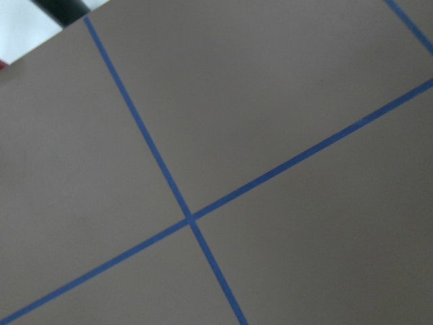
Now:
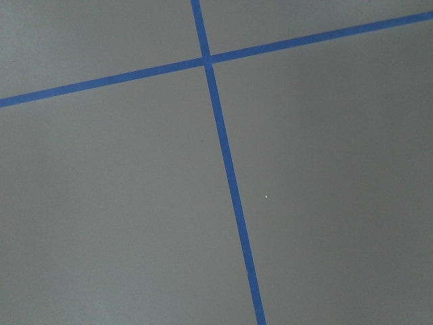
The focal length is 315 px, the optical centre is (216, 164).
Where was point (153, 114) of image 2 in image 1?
[160, 277]
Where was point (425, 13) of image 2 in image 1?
[359, 120]
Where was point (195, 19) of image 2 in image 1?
[173, 189]
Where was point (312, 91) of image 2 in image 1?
[284, 219]
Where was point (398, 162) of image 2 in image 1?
[385, 261]
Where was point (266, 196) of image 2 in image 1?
out of view
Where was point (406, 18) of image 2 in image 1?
[344, 131]
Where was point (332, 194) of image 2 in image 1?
[335, 308]
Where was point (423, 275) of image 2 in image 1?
out of view
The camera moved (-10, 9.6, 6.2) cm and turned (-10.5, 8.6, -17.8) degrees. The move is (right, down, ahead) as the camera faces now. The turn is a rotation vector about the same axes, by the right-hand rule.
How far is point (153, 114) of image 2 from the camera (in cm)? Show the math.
Match in image 1: (160, 277)
Lens distortion: small
Without the rotation = (160, 277) rotated by (10.5, -8.6, 17.8) degrees = (90, 190)
Shift in y = 190 - 114 = 76 px
Pixels from centre = 190 - 164 = 26 px
Depth = (focal length * move down - pixels from centre * move ahead) / shift = (315 * 9.6 - 26 * 6.2) / 76 = (3024 - 161.2) / 76 = 2862.8 / 76 = 37.7 cm
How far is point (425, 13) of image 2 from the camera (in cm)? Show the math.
Match in image 1: (359, 120)
Lens distortion: small
Without the rotation = (359, 120) rotated by (10.5, -8.6, 17.8) degrees = (324, 102)
Shift in x = 324 - 425 = -101 px
Pixels from centre = 324 - 216 = 108 px
Depth = (focal length * move right - pixels from centre * move ahead) / shift = (315 * (-10) - 108 * 6.2) / (-101) = (-3150 - 669.6) / (-101) = -3819.6 / (-101) = 37.8 cm
